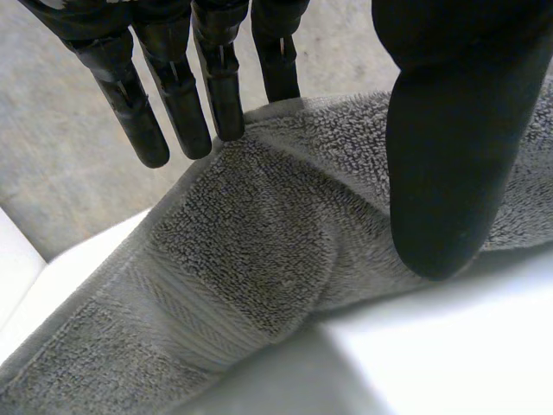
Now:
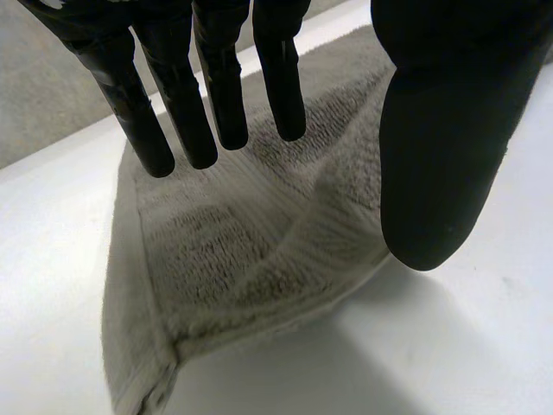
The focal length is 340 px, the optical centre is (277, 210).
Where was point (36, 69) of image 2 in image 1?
[123, 159]
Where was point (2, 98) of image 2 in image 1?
[96, 182]
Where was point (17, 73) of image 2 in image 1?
[109, 163]
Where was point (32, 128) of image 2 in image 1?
[115, 205]
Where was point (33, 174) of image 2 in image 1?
[110, 251]
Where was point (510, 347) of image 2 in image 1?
out of view
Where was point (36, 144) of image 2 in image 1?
[117, 219]
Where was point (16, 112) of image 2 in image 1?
[105, 193]
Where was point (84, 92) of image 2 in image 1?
[158, 176]
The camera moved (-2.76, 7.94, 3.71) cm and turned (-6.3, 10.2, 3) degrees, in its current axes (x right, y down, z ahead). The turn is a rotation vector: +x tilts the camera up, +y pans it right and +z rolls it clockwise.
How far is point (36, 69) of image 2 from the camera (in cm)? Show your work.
Match in image 1: (123, 159)
Lens distortion: small
Corrected for the turn = (123, 159) rotated by (6.3, -10.2, -3) degrees = (34, 123)
Parallax in y = 123 − 69 = 54 px
Pixels from centre = 123 − 210 = -87 px
Depth = (focal length × move down − pixels from centre × move ahead) ÷ parallax = (340 × 7.94 − (-87) × 3.71) ÷ 54 = (2699.6 − (-322.77)) ÷ 54 = 3022.37 ÷ 54 = 56.0 cm
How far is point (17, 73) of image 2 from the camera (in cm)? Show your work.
Match in image 1: (109, 163)
Lens distortion: small
Corrected for the turn = (109, 163) rotated by (6.3, -10.2, -3) degrees = (17, 128)
Parallax in y = 128 − 73 = 55 px
Pixels from centre = 128 − 210 = -82 px
Depth = (focal length × move down − pixels from centre × move ahead) ÷ parallax = (340 × 7.94 − (-82) × 3.71) ÷ 55 = (2699.6 − (-304.22)) ÷ 55 = 3003.82 ÷ 55 = 54.6 cm
